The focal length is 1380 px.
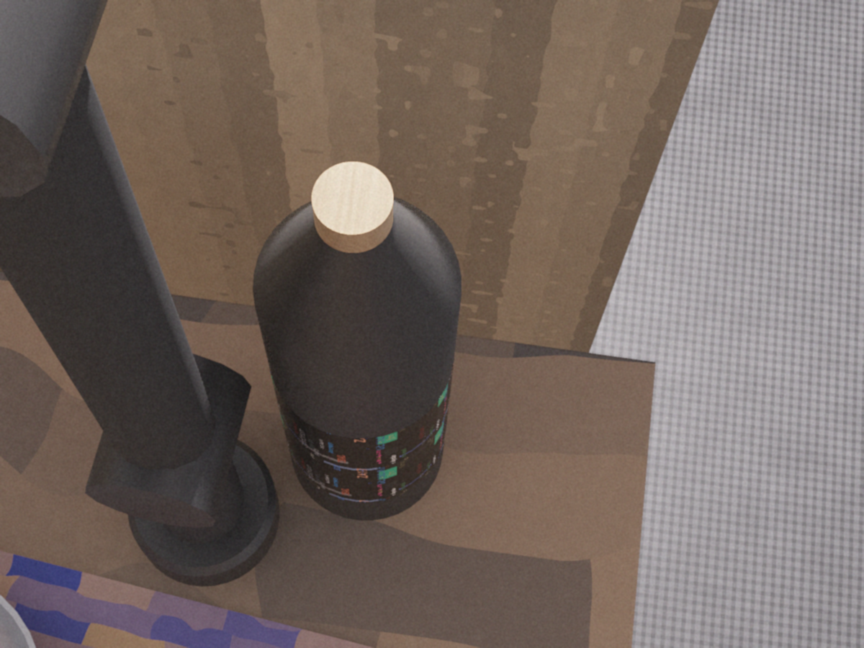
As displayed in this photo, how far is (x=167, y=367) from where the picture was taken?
51.6 cm

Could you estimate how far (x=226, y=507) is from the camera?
2.309ft

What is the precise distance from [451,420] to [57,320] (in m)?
0.385

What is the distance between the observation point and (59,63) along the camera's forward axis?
316 mm

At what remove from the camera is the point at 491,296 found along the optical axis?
130.0 centimetres

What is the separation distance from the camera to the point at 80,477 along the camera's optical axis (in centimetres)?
78.5

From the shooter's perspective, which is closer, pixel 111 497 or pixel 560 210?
pixel 111 497

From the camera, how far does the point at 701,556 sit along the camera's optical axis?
1727 mm

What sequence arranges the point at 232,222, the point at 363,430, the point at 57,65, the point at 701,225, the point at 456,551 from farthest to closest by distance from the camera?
the point at 701,225, the point at 232,222, the point at 456,551, the point at 363,430, the point at 57,65

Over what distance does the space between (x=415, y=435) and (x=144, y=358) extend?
0.196m

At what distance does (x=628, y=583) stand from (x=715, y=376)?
3.552 ft

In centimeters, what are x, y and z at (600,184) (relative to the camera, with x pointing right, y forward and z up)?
(13.0, 107.2, 10.8)

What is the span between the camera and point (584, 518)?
78.4cm

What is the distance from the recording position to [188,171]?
114.9 centimetres

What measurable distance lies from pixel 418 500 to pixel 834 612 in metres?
1.079

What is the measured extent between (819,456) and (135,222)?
58.63 inches

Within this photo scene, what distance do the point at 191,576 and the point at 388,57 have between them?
39.5 centimetres

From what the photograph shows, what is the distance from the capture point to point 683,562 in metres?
1.724

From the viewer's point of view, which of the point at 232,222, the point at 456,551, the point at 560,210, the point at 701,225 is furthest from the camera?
the point at 701,225

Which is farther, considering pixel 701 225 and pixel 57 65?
pixel 701 225

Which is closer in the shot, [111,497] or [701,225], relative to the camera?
[111,497]

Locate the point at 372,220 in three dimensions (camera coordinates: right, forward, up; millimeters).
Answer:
(-22, 505, 38)

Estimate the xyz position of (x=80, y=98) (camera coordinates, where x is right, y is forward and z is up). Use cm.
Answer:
(-9.0, 35.4, 5.8)
